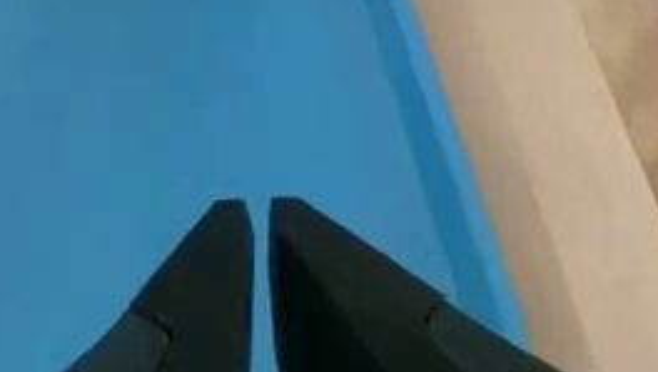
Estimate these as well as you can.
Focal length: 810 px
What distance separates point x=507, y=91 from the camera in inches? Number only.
15.9
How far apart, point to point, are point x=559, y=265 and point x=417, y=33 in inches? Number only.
4.8
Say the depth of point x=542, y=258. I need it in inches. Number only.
14.9
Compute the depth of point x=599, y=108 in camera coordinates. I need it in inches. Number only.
15.5
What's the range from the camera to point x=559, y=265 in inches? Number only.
14.8
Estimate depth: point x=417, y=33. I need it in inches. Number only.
15.6
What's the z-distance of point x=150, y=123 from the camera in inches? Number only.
16.8
